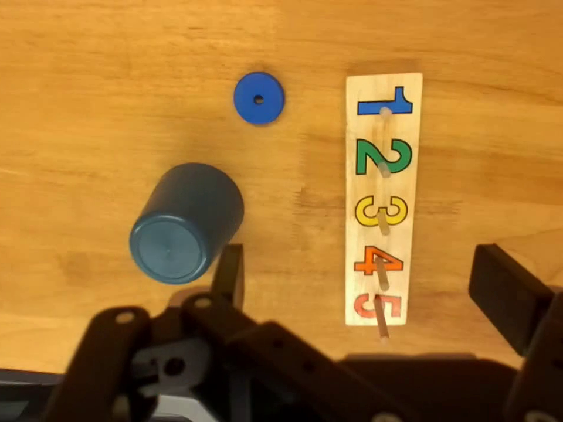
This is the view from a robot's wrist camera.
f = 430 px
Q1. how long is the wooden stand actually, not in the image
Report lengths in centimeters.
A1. approximately 22.4 cm

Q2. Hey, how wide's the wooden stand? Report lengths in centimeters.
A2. approximately 5.5 cm

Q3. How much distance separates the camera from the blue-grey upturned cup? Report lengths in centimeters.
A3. approximately 28.3 cm

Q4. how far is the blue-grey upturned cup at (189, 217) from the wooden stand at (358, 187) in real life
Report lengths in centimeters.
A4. approximately 13.9 cm

